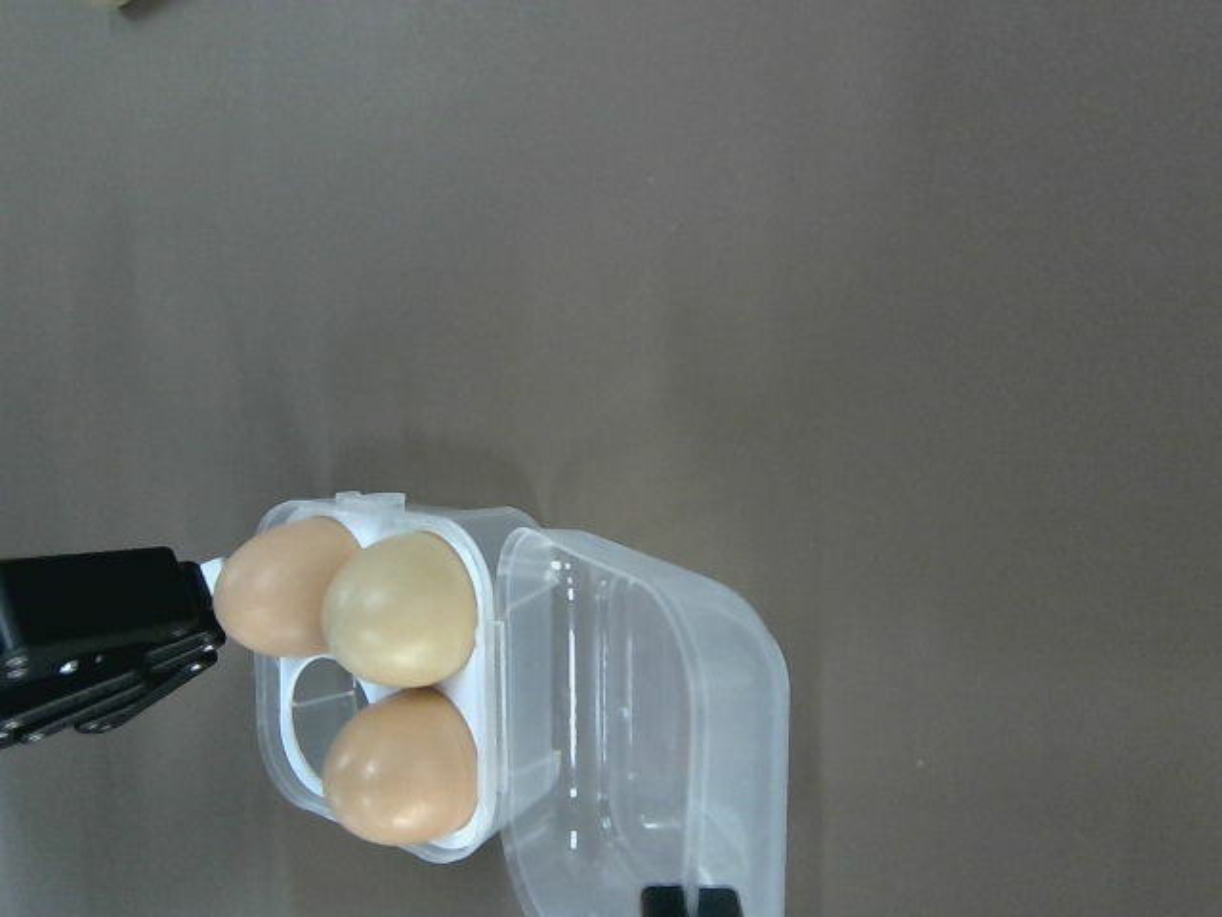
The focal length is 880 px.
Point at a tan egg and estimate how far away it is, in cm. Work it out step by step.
Position in the image: (273, 581)
Endpoints: (259, 652), (304, 520)
Size in pixels = √((304 − 259)² + (652 − 520)²) = 139 px
Actual size ≈ 4.1 cm
Distance from the camera = focal length × actual size / size in pixels = 880 × 4.1 / 139 = 26.0 cm
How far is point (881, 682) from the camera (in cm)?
21.4
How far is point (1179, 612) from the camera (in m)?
0.178
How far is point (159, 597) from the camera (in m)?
0.275
